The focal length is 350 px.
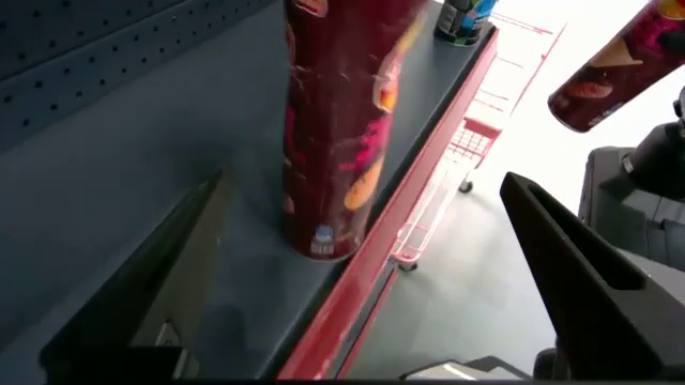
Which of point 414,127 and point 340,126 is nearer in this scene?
point 340,126

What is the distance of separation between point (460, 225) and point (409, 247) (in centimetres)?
33.6

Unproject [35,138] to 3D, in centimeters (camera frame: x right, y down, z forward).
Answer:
(-27.2, -5.3, 31.1)

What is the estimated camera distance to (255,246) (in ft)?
0.884

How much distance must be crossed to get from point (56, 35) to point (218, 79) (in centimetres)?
14.3

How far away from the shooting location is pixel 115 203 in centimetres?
28.1

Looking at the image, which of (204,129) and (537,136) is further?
(537,136)

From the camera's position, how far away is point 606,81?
15.13 inches

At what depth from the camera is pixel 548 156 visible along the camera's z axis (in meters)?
1.905

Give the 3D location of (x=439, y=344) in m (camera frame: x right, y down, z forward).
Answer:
(0.343, 0.514, 1.227)

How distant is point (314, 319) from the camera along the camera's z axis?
0.796 feet

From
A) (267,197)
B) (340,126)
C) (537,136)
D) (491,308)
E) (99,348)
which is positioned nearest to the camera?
(99,348)

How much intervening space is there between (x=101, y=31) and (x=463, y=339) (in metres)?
1.321

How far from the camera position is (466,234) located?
150.4 centimetres

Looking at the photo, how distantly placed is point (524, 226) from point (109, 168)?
32.3 centimetres

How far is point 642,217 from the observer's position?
445mm

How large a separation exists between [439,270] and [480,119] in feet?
2.612

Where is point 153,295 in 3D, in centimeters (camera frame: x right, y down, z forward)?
(-4.0, 2.1, 7.5)

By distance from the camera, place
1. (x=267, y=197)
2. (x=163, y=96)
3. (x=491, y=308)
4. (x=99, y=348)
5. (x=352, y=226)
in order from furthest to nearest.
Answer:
(x=491, y=308), (x=163, y=96), (x=267, y=197), (x=352, y=226), (x=99, y=348)

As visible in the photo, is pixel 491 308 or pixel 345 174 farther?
pixel 491 308

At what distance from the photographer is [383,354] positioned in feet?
3.802

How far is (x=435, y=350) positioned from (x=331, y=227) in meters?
1.148

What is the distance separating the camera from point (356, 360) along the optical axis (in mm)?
1124
